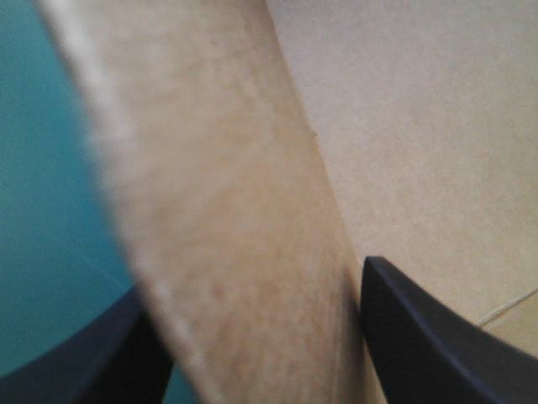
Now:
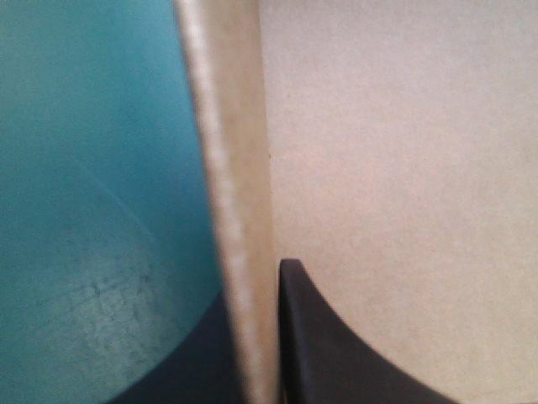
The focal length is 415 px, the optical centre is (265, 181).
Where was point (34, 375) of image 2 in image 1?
out of view
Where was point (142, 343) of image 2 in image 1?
hidden
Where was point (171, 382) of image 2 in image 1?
on the gripper
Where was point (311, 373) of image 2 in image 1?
on the gripper
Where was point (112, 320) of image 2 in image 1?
hidden
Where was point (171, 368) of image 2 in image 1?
on the gripper
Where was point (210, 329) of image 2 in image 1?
on the gripper
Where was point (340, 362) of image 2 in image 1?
on the gripper
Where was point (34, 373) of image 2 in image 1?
out of view
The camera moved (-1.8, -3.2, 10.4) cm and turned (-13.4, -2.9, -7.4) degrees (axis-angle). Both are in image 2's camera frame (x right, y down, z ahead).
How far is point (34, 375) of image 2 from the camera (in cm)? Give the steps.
Match in image 1: out of view, so can't triangulate
Depth by eye ≈ 23.4 cm
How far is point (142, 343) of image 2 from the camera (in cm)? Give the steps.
Match in image 1: hidden, so can't triangulate
Depth by eye ≈ 23.2 cm
